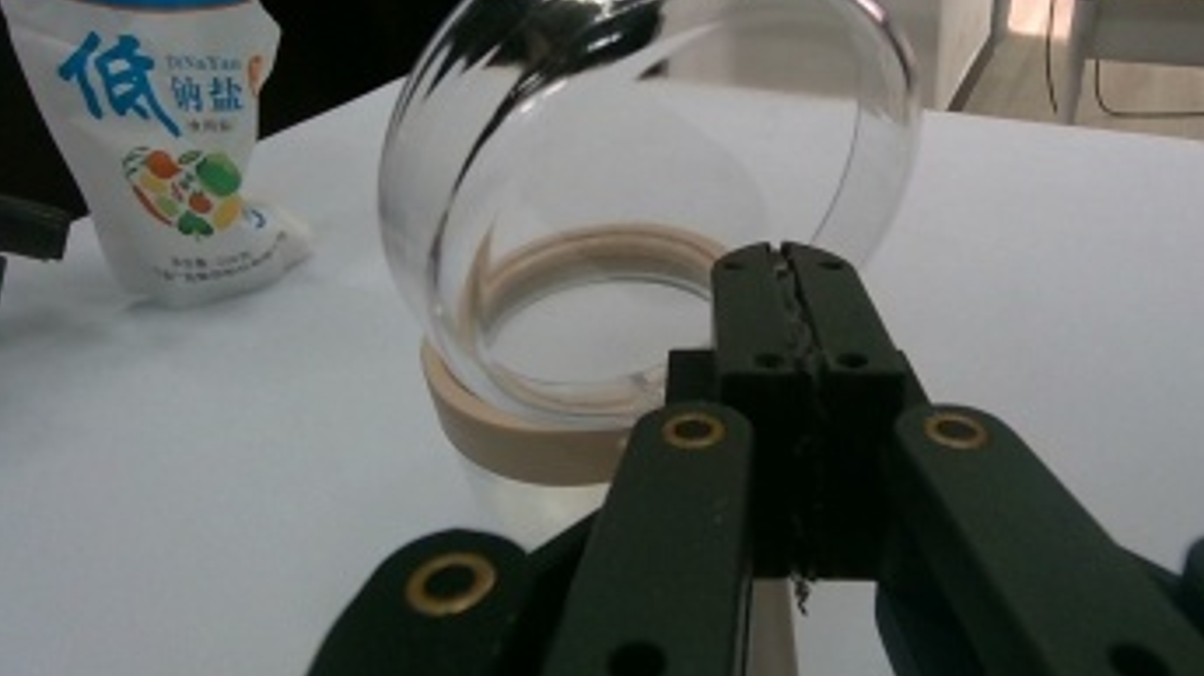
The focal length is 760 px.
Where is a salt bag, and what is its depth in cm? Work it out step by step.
Pixel: (152, 89)
Opposite edges: (40, 106), (265, 9)
Size in the image = √((265 - 40)² + (106 - 9)²) = 245 px
True size ≈ 10.0 cm
Depth = focal length · true size / size in the image = 760 · 10.0 / 245 = 31.0 cm
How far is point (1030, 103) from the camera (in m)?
2.034
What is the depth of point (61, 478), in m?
0.277
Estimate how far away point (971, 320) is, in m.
0.309
